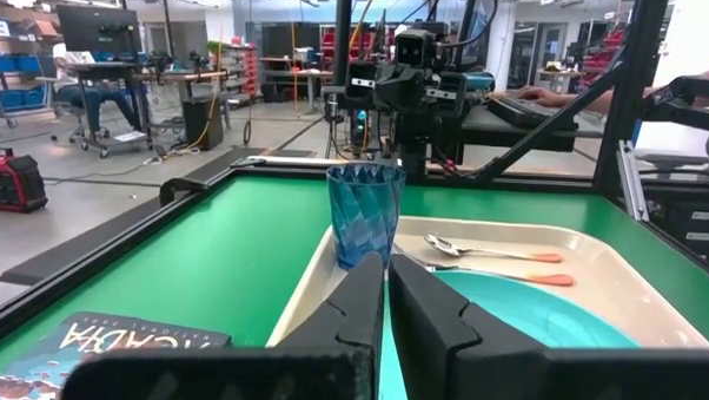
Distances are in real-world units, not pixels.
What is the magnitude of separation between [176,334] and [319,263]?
6.03 inches

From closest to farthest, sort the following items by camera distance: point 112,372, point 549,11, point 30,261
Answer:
point 112,372 < point 30,261 < point 549,11

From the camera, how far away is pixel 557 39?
4551mm

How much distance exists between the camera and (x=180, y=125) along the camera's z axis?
443.0cm

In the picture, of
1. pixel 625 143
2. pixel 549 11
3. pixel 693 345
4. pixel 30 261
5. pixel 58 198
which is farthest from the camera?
pixel 549 11

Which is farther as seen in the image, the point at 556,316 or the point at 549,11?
the point at 549,11

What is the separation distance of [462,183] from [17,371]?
2.221ft

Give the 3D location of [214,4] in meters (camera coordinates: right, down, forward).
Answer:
(-1.826, -2.558, 4.952)

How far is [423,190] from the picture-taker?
2.382ft

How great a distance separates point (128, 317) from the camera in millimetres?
341

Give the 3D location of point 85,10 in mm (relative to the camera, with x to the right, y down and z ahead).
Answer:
(-2791, -1967, 3901)

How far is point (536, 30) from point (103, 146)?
5051mm

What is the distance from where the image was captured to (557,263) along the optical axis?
466 mm

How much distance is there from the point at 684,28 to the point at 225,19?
5069mm

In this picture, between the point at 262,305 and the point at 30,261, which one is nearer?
the point at 262,305

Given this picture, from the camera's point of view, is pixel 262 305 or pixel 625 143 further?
pixel 625 143

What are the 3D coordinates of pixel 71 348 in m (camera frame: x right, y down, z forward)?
(-0.231, 0.121, 0.305)

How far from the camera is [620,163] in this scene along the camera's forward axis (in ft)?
2.201

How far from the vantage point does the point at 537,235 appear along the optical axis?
1.670ft

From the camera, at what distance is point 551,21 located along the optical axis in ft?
14.838

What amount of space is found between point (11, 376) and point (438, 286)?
0.358m

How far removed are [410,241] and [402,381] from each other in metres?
0.258

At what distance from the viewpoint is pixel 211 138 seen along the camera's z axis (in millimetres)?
4271
